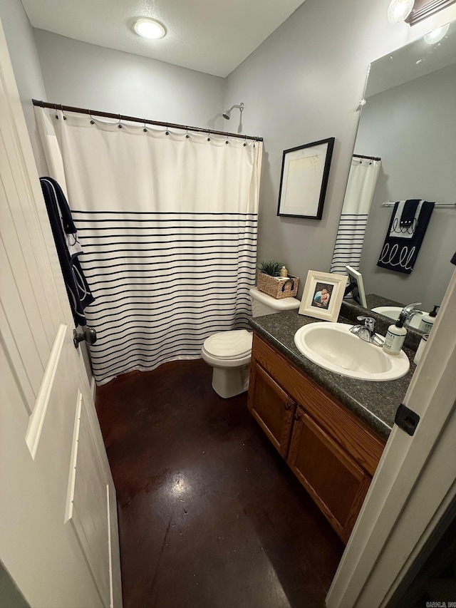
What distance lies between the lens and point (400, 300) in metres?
1.21

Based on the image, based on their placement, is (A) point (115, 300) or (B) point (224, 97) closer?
(A) point (115, 300)

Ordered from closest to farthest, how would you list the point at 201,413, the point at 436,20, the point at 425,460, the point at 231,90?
the point at 425,460, the point at 436,20, the point at 201,413, the point at 231,90

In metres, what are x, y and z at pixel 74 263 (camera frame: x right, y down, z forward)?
(-0.90, -0.24, 1.41)

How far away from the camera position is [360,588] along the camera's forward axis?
759mm

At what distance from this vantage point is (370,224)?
1.27 m

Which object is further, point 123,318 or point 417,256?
point 123,318

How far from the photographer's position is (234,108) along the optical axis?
2127mm

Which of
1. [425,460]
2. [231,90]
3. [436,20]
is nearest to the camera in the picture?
[425,460]

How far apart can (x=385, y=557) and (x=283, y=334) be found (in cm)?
82

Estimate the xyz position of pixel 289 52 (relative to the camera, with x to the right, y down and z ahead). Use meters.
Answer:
(0.39, -1.58, 1.51)

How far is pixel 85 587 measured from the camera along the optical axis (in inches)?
21.9

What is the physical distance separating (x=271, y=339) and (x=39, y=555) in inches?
40.5

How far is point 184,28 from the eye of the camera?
1562 mm

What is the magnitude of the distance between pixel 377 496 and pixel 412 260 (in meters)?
0.99

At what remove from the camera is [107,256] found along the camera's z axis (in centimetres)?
171

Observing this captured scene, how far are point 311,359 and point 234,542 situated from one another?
3.07ft

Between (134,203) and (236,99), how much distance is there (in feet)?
4.38

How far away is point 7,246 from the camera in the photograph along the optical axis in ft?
1.36

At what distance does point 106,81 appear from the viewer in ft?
6.06

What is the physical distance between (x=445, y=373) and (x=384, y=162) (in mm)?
1105

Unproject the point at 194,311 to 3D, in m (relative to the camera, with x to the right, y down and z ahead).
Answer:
(-0.31, 0.07, 2.21)

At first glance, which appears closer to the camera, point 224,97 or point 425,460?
point 425,460
